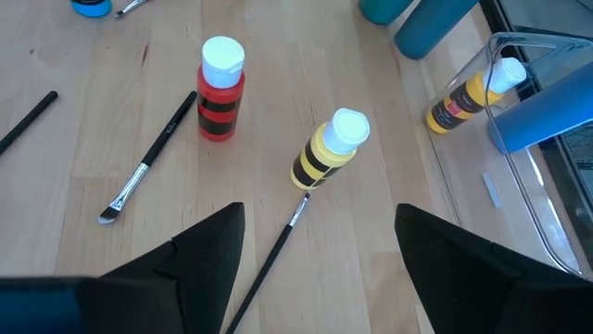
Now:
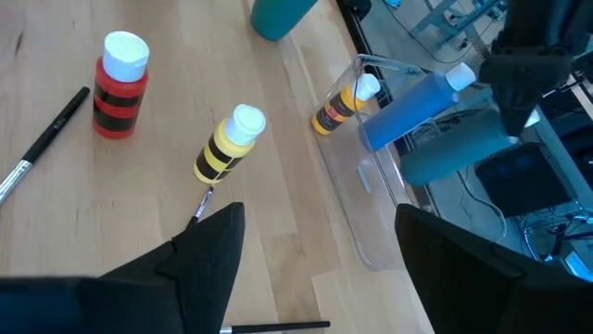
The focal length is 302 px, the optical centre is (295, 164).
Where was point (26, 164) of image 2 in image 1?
[144, 167]
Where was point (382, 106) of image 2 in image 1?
[523, 96]
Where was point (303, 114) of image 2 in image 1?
[414, 109]
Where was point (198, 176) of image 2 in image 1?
[294, 182]
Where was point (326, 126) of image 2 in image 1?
[444, 124]
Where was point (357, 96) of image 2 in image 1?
[490, 88]
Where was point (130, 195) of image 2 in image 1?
[228, 199]
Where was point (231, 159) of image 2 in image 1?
[328, 168]
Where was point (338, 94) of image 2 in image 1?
[463, 85]
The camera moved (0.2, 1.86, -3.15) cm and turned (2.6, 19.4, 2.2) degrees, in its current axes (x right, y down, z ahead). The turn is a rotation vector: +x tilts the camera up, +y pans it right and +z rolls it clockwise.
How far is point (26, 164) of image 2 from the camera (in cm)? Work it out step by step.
In image 1: (144, 167)
Lens distortion: small
With the camera's turn undone = (144, 167) rotated by (-2.6, -19.4, -2.2) degrees = (-17, 194)
Parallax in x = -17 − 26 = -43 px
Pixels from centre = -17 − 295 = -312 px
Depth = (focal length × move right − pixels from centre × move ahead) / parallax = (302 × 0.2 − (-312) × (-3.15)) / (-43) = (60.4 − 982.8) / (-43) = -922.4 / (-43) = 21.5 cm
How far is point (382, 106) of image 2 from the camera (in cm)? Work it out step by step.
In image 1: (523, 96)
Lens distortion: small
With the camera's turn undone = (523, 96) rotated by (-2.6, -19.4, -2.2) degrees = (388, 115)
Parallax in y = 115 − 106 = 9 px, too small to triangulate
Depth by eye ≈ 52.9 cm
